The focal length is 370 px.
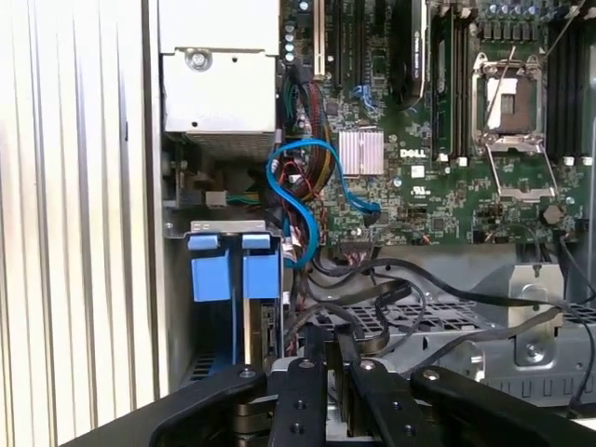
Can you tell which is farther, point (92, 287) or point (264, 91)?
point (92, 287)

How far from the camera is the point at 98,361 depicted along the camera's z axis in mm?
361

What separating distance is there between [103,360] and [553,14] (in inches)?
22.54

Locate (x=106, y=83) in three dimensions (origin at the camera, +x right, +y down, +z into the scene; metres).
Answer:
(-0.183, -0.140, 0.351)

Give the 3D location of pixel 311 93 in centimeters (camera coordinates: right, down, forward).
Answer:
(1.1, -10.5, 28.6)

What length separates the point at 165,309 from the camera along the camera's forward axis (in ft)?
0.690

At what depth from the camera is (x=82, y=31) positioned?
34.7 centimetres

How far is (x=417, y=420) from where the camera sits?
0.257ft

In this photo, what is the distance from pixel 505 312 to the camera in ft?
1.001

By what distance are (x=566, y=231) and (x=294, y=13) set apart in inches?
14.12

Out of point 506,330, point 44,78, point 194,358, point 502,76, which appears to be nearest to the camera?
point 506,330

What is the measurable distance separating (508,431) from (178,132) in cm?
19.9

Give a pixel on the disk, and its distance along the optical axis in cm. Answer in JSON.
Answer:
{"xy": [263, 321], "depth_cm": 23.0}

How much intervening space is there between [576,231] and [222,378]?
43.8cm

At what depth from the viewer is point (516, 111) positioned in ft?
1.231

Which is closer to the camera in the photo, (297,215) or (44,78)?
(297,215)

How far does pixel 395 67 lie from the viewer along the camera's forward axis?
33.4 centimetres

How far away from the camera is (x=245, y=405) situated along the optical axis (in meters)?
0.098
